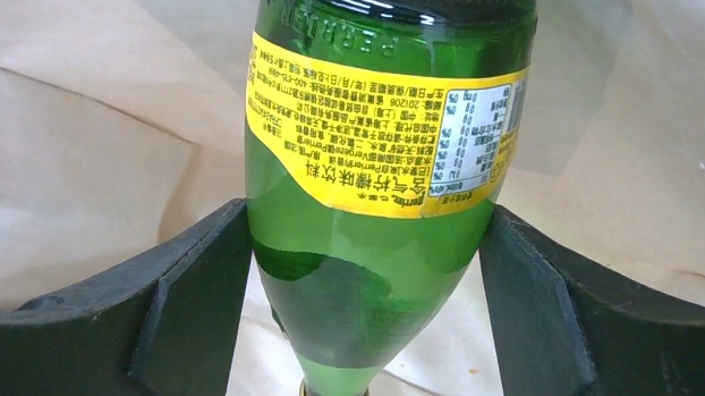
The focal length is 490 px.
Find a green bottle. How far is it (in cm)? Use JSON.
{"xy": [398, 18], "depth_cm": 8.5}
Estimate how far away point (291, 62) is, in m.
0.093
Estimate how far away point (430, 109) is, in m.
0.093
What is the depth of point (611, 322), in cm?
6.9
